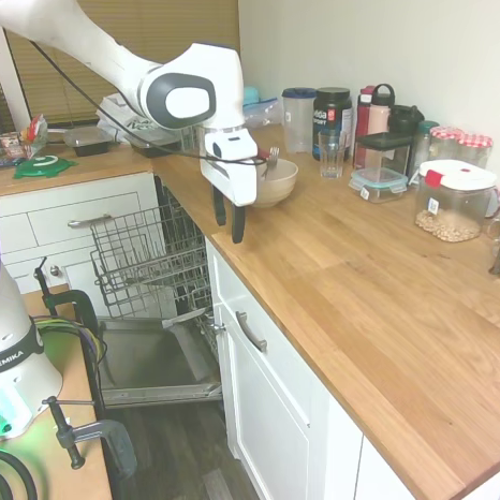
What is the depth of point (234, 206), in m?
0.77
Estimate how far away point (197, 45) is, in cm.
66.3
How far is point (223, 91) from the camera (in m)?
0.69
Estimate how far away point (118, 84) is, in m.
0.70
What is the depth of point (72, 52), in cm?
63.4
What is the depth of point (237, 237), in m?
0.81
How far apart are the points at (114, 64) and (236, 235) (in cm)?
35.6
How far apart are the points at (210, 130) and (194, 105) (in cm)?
6.6
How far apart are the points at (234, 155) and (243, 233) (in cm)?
17.4
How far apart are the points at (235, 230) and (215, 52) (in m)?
0.31
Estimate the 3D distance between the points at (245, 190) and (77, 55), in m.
0.33
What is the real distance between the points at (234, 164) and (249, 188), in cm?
4.8
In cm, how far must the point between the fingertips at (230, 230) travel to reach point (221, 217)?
4.2
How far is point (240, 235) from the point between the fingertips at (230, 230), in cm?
4.9
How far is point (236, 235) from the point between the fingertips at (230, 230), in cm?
5.0
